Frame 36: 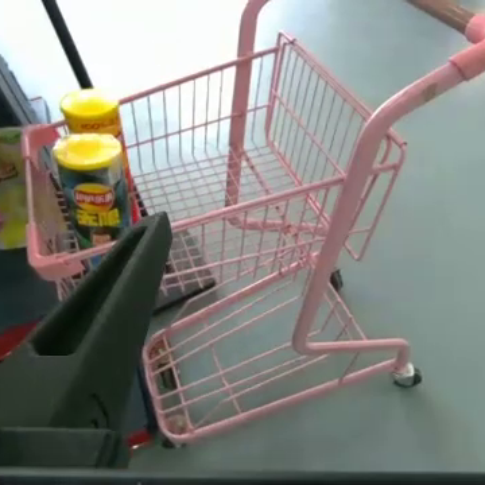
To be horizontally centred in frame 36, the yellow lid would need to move right.
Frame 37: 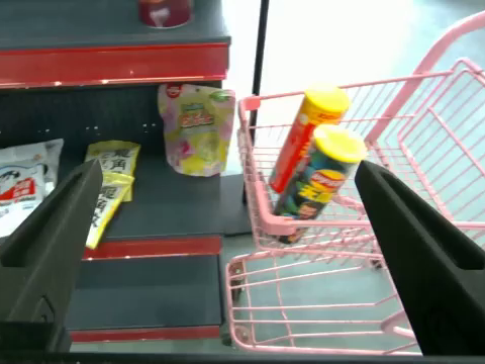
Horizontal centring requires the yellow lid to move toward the left.
